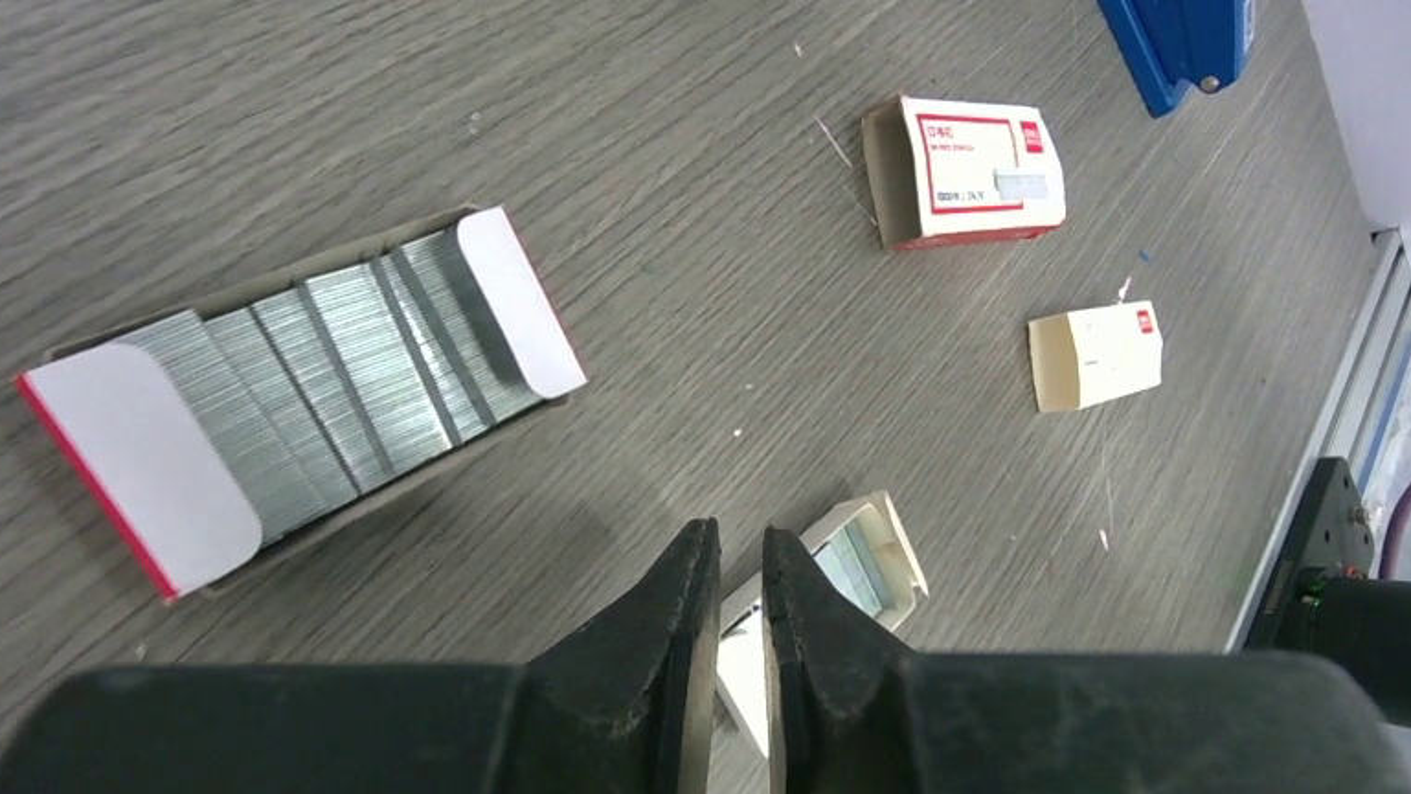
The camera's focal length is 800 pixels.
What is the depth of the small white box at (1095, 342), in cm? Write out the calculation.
Real span ≈ 2.9 cm
Edges: (1090, 310), (1104, 399)
Apparent span = √((1104 − 1090)² + (399 − 310)²) = 90 px
Depth = focal length × real span ÷ apparent span = 800 × 2.9 ÷ 90 = 25.8 cm
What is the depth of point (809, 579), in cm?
11.1
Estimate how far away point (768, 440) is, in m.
0.194
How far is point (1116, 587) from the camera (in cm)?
28.7
